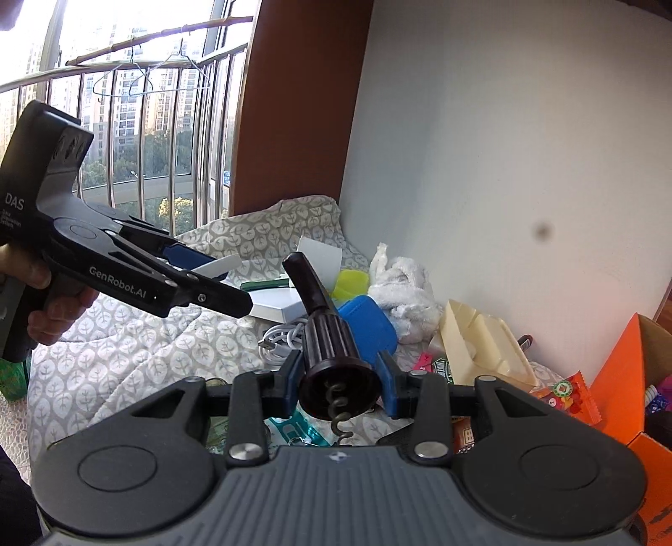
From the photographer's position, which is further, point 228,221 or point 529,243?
point 228,221

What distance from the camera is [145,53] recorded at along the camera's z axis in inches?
23.72

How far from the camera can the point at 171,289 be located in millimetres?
122

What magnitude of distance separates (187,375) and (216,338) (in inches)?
1.82

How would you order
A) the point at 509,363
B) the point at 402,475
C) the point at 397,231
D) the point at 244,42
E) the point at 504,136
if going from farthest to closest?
the point at 244,42 → the point at 397,231 → the point at 504,136 → the point at 509,363 → the point at 402,475

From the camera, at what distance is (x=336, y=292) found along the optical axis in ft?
1.008

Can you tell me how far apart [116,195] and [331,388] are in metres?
1.014

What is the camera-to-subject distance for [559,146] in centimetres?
22.6

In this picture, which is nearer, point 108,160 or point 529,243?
point 529,243

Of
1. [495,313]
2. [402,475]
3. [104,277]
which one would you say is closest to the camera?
[402,475]

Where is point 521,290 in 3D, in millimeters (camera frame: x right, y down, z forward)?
(202, 9, 297)

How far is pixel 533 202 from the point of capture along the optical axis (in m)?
0.265

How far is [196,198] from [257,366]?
86.1cm

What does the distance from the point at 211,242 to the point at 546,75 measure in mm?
429

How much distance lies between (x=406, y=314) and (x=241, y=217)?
223 mm

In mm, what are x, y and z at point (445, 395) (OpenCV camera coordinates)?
(30, 31, 77)

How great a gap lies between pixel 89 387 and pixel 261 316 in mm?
158

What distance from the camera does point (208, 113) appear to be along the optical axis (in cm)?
75.4

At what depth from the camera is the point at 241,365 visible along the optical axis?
22.5 cm

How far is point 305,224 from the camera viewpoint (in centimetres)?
41.0

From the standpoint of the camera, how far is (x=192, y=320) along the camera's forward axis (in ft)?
0.868

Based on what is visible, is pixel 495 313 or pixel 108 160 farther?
pixel 108 160

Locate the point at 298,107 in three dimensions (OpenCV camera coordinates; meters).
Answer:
(-0.048, -0.216, 0.336)
